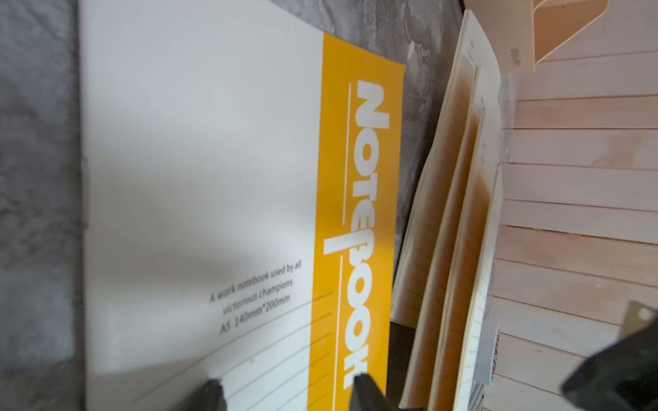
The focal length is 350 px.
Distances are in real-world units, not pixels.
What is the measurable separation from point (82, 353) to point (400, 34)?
7.19 inches

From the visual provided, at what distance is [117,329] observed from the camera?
70 millimetres

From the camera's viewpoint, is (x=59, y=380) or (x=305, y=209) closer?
(x=59, y=380)

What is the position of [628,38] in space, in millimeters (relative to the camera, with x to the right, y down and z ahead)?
(524, -280, 683)

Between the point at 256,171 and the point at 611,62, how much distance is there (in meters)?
0.82

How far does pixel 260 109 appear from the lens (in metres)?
0.10

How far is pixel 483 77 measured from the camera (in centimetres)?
26.6

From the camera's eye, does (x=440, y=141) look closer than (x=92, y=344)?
No

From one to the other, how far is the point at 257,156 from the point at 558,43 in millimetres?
349

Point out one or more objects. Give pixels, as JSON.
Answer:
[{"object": "orange band printed NOTEBOOK", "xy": [208, 175]}]

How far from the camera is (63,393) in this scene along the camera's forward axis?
0.06 meters

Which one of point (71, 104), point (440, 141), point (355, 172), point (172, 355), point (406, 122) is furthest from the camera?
point (440, 141)

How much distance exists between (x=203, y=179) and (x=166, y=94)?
21 millimetres

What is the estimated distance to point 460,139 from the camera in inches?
9.82

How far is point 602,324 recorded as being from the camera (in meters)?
0.69

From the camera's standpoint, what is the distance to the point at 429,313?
210 mm

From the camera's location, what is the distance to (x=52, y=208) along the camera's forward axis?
56mm

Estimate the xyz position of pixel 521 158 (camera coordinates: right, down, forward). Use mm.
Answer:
(377, -90, 751)
